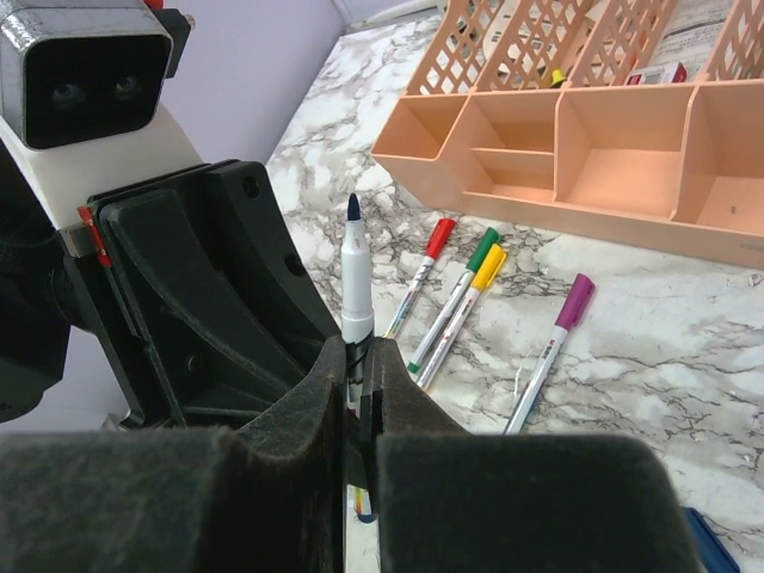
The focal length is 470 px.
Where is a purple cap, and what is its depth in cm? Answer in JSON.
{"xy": [581, 289], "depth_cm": 33.0}
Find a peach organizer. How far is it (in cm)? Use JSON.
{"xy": [646, 166], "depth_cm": 32.0}
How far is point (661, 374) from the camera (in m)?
0.29
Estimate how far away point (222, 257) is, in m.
0.18
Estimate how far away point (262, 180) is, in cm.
17.5
